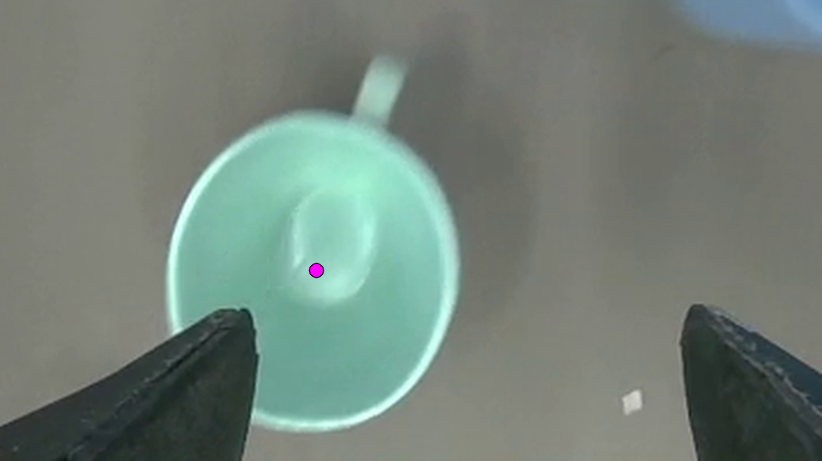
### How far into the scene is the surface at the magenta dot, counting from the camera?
326 mm

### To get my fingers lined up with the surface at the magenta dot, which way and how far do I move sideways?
left: 54 mm

